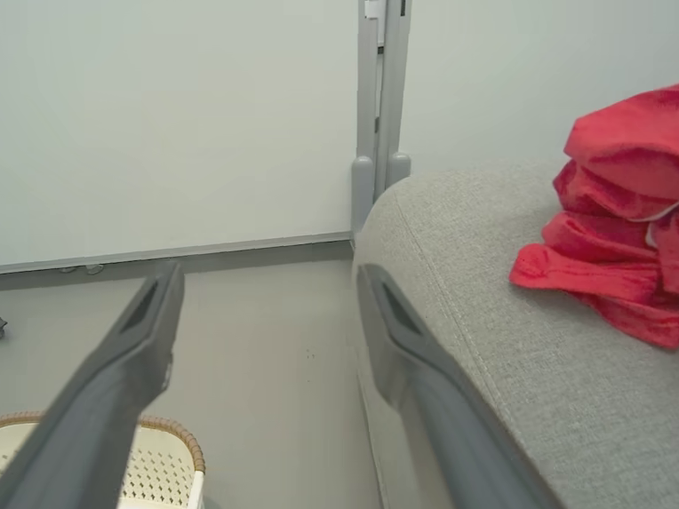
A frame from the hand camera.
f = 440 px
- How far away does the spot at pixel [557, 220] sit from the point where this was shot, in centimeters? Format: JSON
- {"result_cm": 32.5}
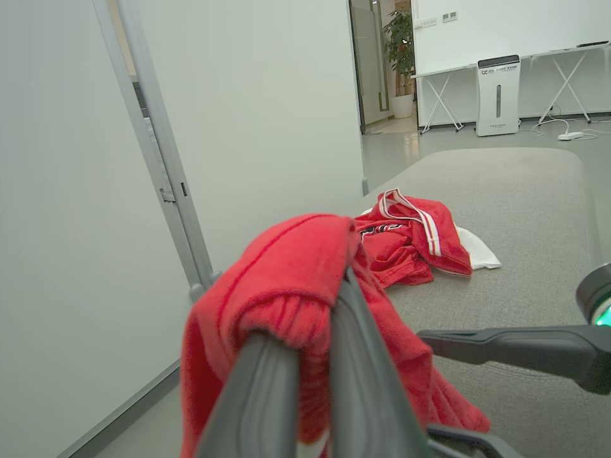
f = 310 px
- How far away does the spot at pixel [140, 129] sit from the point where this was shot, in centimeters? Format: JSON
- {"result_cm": 68.3}
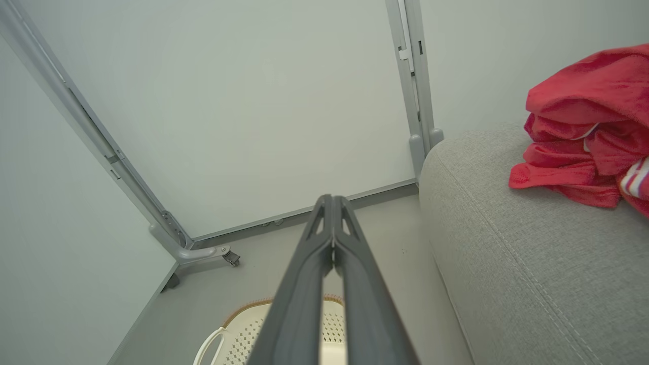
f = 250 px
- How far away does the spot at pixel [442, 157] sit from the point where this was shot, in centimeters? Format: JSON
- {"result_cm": 45.4}
